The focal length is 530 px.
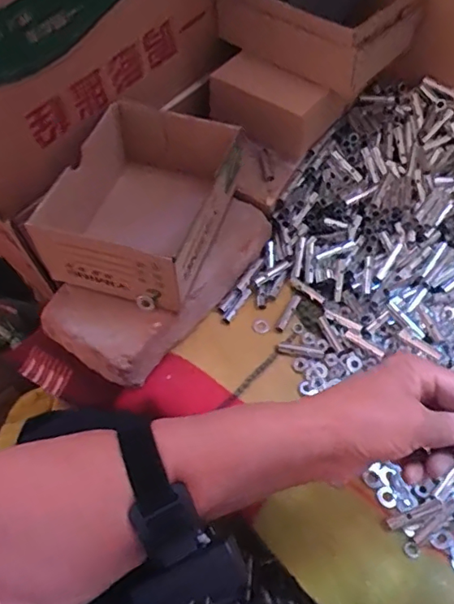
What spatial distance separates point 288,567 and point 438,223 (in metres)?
0.36

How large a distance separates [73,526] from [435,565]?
0.870ft

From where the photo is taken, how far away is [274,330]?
53.2cm

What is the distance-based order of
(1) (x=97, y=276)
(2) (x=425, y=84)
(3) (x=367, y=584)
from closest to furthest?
(3) (x=367, y=584) < (1) (x=97, y=276) < (2) (x=425, y=84)

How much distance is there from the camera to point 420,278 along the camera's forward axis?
0.52m

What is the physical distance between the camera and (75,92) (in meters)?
0.51

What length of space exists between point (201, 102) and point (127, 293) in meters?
0.30

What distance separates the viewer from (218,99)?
600 mm

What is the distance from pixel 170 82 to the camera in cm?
60.3

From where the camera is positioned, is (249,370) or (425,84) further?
(425,84)

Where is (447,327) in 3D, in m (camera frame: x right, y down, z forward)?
(0.200, 0.023, 0.478)

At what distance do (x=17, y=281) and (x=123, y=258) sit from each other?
73.4cm

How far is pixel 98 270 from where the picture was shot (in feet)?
1.53

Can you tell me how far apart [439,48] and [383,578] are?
1.777 ft

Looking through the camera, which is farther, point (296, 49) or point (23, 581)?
point (296, 49)

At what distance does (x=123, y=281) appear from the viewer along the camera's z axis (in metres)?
0.47

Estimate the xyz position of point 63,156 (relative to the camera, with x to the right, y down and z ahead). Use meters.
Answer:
(-0.164, -0.147, 0.541)

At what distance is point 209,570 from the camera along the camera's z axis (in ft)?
1.08

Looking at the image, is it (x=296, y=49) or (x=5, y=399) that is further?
(x=5, y=399)

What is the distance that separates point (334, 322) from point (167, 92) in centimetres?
32.2

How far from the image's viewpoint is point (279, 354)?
511mm

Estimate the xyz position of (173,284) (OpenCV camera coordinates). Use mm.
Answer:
(-46, -15, 456)

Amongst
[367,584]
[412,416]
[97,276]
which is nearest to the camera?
[412,416]
